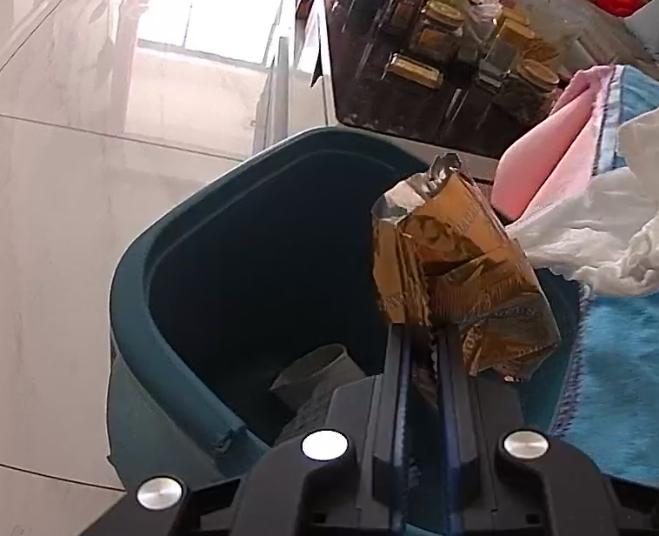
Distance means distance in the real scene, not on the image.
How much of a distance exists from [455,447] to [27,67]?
1.543 m

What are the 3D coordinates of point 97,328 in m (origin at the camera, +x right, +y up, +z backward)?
(-0.404, -0.112, -0.862)

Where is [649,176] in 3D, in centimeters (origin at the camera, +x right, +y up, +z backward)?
(11.4, 3.1, -16.5)

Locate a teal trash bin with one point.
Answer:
(206,271)

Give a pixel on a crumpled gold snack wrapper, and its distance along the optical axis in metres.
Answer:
(458, 276), 0.124 metres

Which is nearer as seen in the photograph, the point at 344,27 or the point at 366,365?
the point at 366,365

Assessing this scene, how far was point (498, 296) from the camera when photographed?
0.125 meters

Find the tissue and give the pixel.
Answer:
[649, 211]

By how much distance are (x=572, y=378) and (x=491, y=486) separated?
11.1 centimetres

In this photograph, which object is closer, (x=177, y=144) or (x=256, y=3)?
(x=177, y=144)

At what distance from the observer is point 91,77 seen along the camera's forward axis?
1.285m

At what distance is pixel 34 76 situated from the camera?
1218 mm

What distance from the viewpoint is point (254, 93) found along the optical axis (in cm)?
146.0

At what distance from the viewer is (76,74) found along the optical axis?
50.08 inches

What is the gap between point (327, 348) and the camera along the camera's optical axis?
350 mm

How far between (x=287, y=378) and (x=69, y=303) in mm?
685

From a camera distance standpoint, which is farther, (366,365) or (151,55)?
(151,55)

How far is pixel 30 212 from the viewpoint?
0.961 meters

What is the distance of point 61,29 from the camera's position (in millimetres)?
1385

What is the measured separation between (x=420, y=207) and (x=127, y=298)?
11.8 cm
